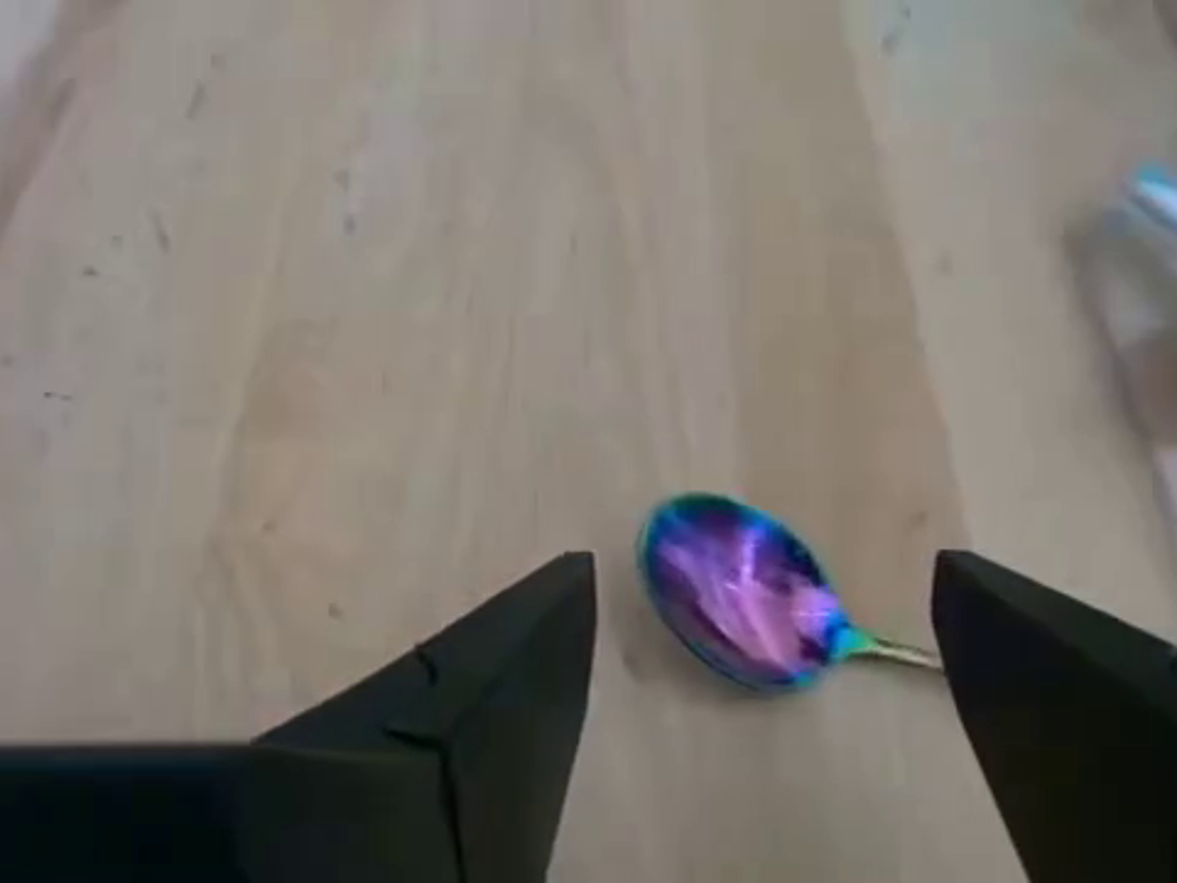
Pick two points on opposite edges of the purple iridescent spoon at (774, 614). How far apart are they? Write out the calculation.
Real size ~ 2.7 cm
Edge pixels: (724, 676), (818, 563)
Size in pixels = sqrt((818 - 724)**2 + (676 - 563)**2) = 147 px
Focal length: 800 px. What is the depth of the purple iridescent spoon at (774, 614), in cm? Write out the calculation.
Depth = focal length * real size / size in pixels = 800 * 2.7 / 147 = 14.7 cm
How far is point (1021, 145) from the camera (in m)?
0.247
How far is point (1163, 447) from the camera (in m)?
0.195
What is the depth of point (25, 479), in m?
0.131
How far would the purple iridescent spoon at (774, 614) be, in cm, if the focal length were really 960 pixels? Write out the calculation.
Depth = focal length * real size / size in pixels = 960 * 2.7 / 147 = 17.6 cm
